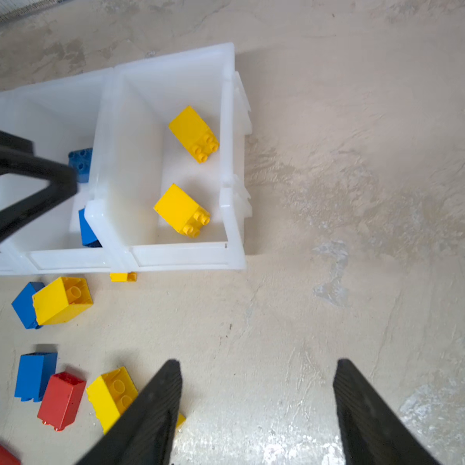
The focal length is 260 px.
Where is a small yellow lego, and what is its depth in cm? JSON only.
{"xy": [188, 126], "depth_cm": 27.3}
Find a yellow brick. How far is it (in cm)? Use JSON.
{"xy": [62, 299], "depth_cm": 26.7}
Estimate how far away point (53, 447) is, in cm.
26.8
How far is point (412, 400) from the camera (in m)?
0.211
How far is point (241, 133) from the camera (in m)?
0.265
